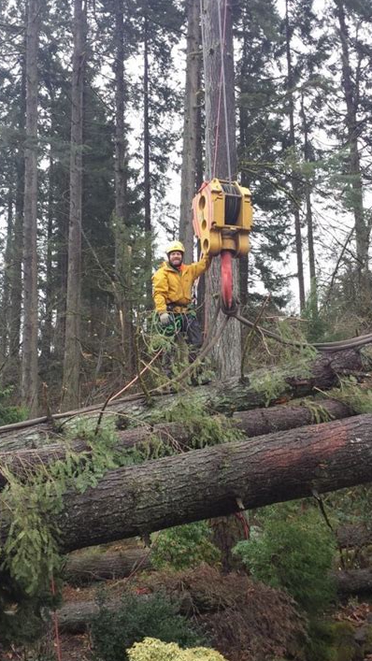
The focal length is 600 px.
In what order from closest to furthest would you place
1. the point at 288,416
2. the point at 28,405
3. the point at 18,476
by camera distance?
the point at 18,476, the point at 288,416, the point at 28,405

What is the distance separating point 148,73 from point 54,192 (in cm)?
571

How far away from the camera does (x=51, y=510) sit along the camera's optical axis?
340cm

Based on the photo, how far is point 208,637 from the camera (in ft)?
15.3

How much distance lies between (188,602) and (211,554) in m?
1.02

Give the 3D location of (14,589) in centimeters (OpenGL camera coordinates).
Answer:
(-103, -155, -361)

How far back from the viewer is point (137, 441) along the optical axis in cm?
416

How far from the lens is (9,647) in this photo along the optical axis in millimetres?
3825

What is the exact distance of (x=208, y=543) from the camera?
6040 mm

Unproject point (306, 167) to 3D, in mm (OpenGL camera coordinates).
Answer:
(1719, 2327, -8541)

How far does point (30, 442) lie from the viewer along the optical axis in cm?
418

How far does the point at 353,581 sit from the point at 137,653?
385 centimetres

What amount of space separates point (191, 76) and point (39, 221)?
1137 centimetres

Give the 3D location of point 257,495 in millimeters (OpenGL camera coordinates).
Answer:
(446, -1032, -3740)

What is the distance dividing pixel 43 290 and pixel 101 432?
18.3m

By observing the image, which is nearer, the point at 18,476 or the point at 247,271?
the point at 18,476

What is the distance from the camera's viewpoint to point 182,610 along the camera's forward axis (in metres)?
5.04

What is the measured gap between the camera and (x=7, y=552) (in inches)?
127

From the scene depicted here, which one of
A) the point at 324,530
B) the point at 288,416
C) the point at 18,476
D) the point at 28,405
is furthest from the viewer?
the point at 28,405

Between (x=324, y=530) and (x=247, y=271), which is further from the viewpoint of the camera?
(x=247, y=271)

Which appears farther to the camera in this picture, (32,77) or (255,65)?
(255,65)

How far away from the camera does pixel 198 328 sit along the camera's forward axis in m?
6.61

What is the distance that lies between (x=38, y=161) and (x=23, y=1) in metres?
6.61
